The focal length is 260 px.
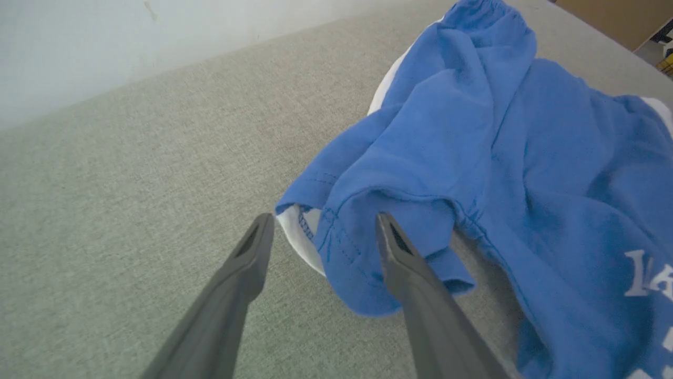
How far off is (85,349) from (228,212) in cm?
9.2

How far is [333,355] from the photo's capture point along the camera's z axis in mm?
123

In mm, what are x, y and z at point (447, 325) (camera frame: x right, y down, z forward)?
(26, 33, 59)

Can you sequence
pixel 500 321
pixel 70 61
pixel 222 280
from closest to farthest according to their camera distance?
1. pixel 222 280
2. pixel 500 321
3. pixel 70 61

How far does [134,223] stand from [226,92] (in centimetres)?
14.1

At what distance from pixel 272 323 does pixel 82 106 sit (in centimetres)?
26.0

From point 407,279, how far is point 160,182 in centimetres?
17.3

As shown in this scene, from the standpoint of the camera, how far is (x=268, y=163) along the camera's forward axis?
7.39 inches

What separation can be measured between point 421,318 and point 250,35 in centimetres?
39.6

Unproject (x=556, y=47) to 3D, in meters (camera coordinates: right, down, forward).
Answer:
(0.275, -0.167, 0.307)

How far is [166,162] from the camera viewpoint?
0.607 ft

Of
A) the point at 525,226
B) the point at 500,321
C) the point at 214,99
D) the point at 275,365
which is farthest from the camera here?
the point at 214,99

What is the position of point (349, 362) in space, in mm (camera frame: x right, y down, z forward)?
(7, 85, 122)

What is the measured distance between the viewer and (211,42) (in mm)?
333

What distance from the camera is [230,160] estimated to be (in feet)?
0.616

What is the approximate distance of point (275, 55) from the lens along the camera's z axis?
0.284 meters

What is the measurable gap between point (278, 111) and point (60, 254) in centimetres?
17.1

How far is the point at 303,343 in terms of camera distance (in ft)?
0.408

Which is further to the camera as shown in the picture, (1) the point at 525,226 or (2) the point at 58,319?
(1) the point at 525,226

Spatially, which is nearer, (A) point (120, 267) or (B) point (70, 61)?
(A) point (120, 267)

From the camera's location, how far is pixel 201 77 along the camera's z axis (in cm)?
25.5

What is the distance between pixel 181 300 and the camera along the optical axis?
0.130m

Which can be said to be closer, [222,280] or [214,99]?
[222,280]
